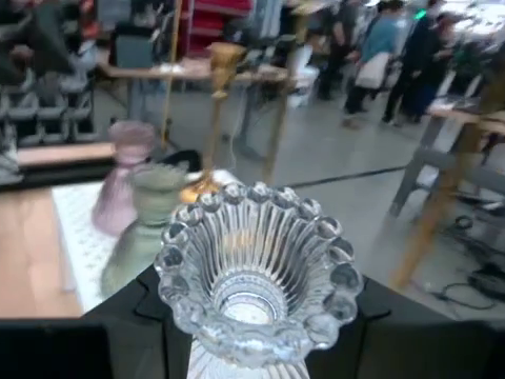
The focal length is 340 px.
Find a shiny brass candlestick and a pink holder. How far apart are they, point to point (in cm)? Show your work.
Shiny brass candlestick: pixel (227, 52), depth ≈ 30.3 cm
Pink holder: pixel (132, 133), depth ≈ 28.7 cm
Offset in the image plane ≈ 11.1 cm
Depth offset = 30.3 - 28.7 = 1.6 cm
Straight-line distance = √(offset in the image plane² + depth offset²) = √(11.1² + 1.6²) = 11.2 cm
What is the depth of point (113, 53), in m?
2.078
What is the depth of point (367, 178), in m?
3.071
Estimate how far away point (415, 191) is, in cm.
271.5
